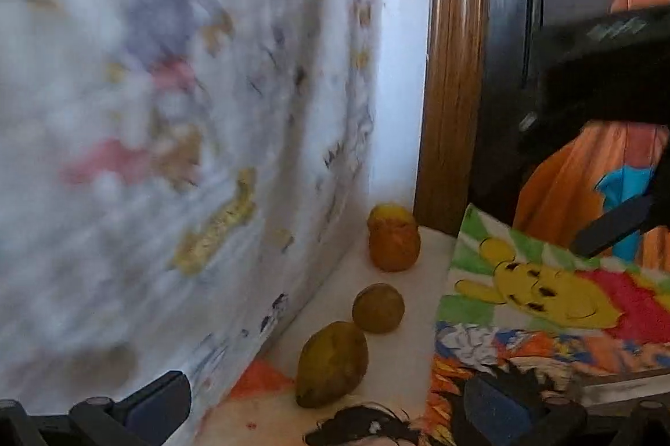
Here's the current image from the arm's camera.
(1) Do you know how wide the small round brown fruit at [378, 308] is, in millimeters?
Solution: It's about 51 mm across.
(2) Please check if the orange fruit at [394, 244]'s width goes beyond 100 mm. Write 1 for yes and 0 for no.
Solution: 0
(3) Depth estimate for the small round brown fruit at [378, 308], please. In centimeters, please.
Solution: 40 cm.
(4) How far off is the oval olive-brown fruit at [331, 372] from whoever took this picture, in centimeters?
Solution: Around 30 cm.
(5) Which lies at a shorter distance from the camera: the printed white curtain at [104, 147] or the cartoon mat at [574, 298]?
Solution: It's the printed white curtain.
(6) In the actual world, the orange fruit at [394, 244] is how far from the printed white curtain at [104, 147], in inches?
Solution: That's roughly 16 in.
